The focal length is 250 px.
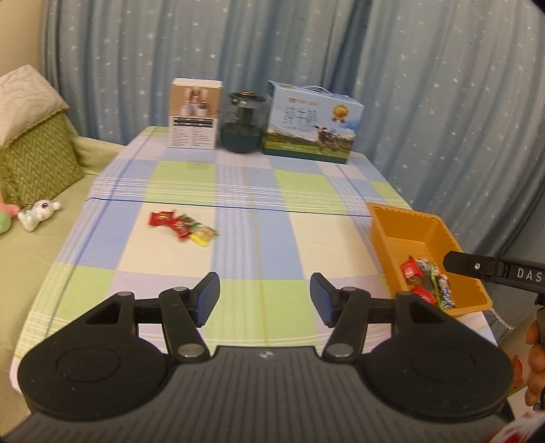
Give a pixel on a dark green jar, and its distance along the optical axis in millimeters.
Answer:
(244,123), 667 millimeters

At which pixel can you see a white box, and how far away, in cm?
[194, 114], 63.3 cm

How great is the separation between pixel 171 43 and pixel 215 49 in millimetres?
205

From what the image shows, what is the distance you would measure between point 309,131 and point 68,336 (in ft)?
2.424

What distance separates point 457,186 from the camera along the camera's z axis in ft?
3.206

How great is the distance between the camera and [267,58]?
85.9cm

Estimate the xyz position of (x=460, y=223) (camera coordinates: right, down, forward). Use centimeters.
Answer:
(98.2, 4.1, 101.7)

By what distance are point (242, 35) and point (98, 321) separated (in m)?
0.991

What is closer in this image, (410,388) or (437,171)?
(410,388)

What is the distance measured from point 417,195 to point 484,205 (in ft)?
1.288

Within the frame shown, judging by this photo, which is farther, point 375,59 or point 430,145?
point 430,145

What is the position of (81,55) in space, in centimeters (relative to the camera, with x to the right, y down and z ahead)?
(-95.7, -83.1, 85.4)

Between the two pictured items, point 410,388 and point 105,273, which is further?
point 105,273

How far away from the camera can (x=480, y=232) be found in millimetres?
934

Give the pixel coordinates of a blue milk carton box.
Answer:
(312,124)

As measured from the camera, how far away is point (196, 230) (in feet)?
1.425

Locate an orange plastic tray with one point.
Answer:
(385, 221)

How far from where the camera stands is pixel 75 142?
1.000 metres

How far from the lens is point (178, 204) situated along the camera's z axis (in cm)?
48.7

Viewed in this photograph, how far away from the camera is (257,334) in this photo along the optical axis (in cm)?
30.9

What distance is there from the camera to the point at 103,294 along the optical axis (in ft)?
0.979
